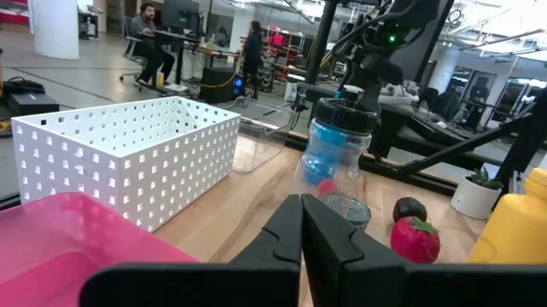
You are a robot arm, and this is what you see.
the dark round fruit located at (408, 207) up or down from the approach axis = down
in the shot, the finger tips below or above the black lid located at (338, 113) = below
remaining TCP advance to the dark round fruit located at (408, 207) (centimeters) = 32
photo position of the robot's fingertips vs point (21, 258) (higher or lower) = higher
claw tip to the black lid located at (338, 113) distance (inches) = 7
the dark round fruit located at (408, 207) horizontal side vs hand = right
